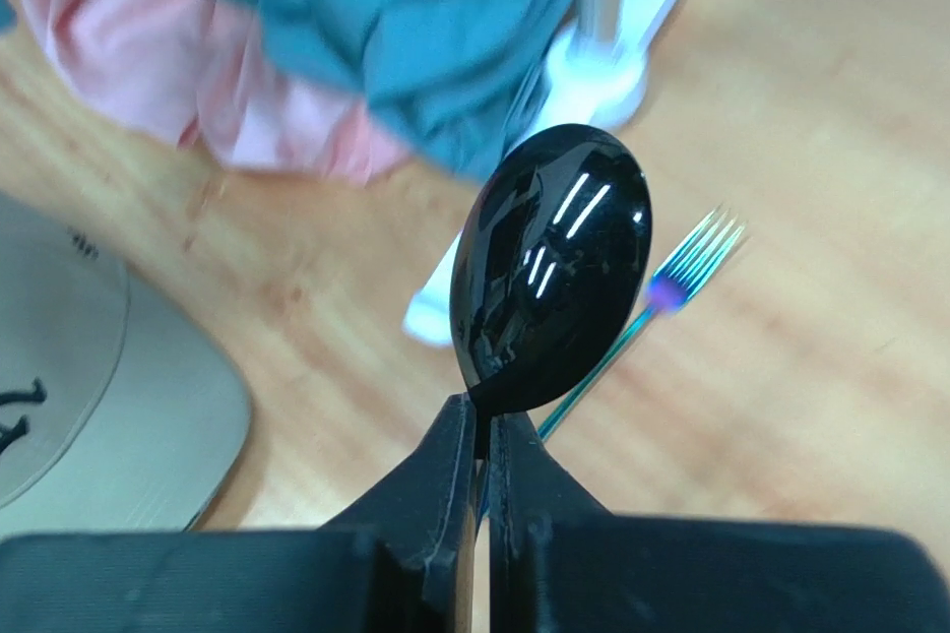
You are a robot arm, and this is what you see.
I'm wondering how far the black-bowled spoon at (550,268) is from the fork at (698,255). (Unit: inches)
11.2 inches
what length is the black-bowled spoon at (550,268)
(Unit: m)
0.055 metres
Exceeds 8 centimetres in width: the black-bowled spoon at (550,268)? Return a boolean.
false
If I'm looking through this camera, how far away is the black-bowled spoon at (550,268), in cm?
11.5 centimetres
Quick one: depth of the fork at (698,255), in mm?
375 millimetres
